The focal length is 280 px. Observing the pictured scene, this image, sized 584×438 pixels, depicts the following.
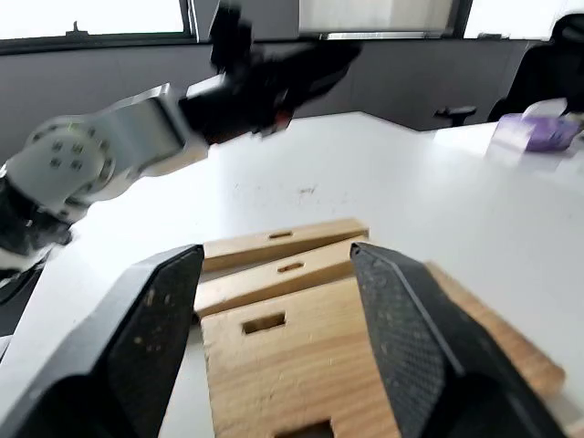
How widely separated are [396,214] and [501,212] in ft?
0.496

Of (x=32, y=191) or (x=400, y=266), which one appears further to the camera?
(x=32, y=191)

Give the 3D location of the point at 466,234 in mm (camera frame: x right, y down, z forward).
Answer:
(239, -1, 362)

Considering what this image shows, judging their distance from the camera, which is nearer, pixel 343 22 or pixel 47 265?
pixel 47 265

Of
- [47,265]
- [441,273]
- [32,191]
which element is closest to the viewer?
[32,191]

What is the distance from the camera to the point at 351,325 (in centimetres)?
23.0

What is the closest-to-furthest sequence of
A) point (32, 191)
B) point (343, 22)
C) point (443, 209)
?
1. point (32, 191)
2. point (443, 209)
3. point (343, 22)

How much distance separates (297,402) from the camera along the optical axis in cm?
18.2

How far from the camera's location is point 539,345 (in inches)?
9.18

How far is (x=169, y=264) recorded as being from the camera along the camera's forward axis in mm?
80

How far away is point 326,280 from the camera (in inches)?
11.43

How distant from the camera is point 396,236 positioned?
1.185ft

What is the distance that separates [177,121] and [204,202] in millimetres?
265

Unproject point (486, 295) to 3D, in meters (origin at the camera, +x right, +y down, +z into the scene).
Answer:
(0.205, 0.061, 0.279)

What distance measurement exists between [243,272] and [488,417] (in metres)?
0.278

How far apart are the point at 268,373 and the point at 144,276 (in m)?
0.157

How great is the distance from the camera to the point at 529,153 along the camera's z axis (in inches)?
23.47

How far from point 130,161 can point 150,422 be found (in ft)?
0.580

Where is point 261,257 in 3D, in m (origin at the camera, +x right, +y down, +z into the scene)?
(-0.026, 0.028, 0.327)

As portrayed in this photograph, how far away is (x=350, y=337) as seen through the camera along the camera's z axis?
0.222 metres

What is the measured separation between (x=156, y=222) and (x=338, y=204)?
0.904 ft

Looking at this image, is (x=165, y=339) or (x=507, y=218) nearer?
(x=165, y=339)

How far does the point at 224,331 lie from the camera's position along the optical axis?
0.228 meters
